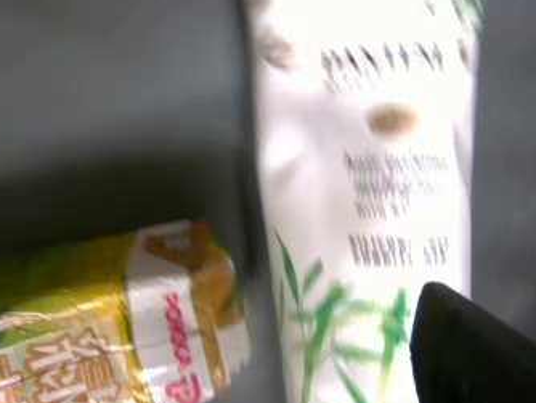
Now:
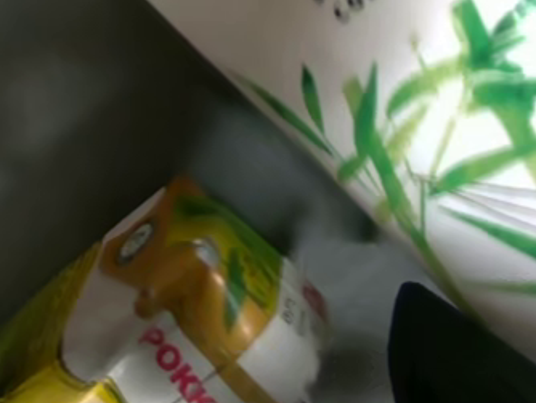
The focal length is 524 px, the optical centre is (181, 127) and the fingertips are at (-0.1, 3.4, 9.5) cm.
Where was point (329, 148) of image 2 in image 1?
[299, 301]
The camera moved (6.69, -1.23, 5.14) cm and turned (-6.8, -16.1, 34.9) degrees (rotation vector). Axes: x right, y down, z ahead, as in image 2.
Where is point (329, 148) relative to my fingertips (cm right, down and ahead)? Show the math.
In image 1: (299, 301)
Lens distortion: small
With the camera's turn undone = (299, 301) rotated by (6.8, 16.1, -34.9) degrees = (527, 101)
Shift in x = 527 - 329 = 198 px
Pixels from centre = 527 - 181 = 346 px
Depth = (focal length * move right - pixels from centre * move ahead) / shift = (524 * 6.69 - 346 * 5.14) / 198 = (3505.56 - 1778.44) / 198 = 1727.12 / 198 = 8.7 cm
Right of the camera = (x - centre x) * depth / focal length = (329 - 181) * 8.7 / 524 = 2.5 cm
Down from the camera = (y - centre y) * depth / focal length = (148 - 127) * 8.7 / 524 = 0.3 cm
Offset = (right, down, depth) - fingertips = (2.5, 0.3, 8.7) - (-0.1, 3.4, 9.5) = (2.6, -3.1, -0.8) cm
Between the fingers? no
